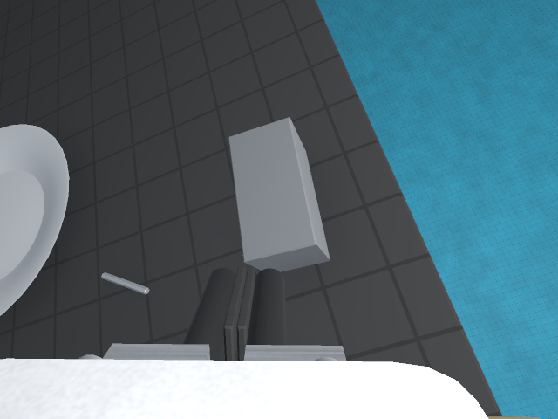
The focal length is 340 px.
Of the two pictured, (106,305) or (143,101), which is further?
(143,101)

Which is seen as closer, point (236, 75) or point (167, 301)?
point (167, 301)

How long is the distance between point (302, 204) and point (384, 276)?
73 millimetres

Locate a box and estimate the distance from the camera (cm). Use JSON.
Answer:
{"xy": [276, 199], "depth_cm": 20.1}

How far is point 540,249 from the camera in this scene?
0.846m

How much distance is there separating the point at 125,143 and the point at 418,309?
285mm

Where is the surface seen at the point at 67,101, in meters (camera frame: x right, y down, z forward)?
(-0.229, -0.117, 0.370)

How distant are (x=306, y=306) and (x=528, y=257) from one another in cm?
86.9

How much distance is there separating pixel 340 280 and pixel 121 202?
0.662 ft

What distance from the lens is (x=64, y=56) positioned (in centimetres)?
39.9

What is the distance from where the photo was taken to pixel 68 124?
35.7 cm

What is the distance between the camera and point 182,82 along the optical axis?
326 millimetres

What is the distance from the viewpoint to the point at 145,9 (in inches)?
15.04

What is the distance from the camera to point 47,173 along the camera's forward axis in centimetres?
32.7

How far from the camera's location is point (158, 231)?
27.9 cm

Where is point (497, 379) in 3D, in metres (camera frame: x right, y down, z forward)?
(0.505, 0.392, 0.787)

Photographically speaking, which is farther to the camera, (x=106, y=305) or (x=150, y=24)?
(x=150, y=24)

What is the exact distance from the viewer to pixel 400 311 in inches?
8.13
